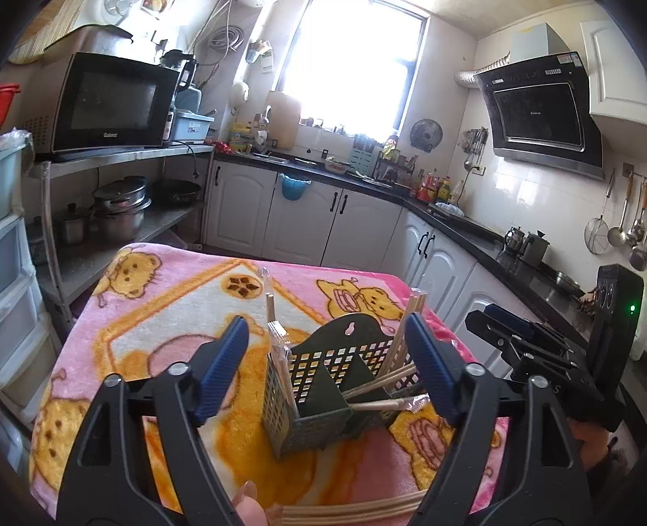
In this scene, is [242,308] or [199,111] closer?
[242,308]

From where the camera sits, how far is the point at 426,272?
1144mm

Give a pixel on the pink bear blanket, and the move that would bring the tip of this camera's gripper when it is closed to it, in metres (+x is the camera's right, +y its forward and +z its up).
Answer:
(161, 307), offset (-0.287, 0.241, -0.053)

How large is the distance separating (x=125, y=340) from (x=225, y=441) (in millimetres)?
217

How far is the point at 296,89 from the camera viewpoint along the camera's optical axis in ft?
5.76

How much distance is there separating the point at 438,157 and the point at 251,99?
1.66 metres

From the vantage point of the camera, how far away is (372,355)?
0.29 meters

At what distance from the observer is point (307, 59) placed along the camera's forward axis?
5.417ft

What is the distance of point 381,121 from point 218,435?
7.440 feet

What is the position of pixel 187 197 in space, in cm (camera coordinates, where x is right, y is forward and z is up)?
(-74.8, 120.0, 33.5)

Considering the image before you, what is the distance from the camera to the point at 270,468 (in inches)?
7.85

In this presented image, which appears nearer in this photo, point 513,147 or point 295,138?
point 513,147

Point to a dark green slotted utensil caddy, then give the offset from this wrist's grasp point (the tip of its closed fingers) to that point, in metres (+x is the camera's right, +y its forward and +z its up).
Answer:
(319,380), offset (-0.004, 0.121, -0.100)

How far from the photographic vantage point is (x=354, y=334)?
0.857 ft

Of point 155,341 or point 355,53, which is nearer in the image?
point 155,341

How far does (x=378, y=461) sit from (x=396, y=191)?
1.71 m

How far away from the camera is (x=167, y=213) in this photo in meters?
1.08

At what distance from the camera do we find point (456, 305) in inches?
34.01

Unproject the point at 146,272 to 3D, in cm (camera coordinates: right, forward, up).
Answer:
(-37.8, 43.8, -3.0)
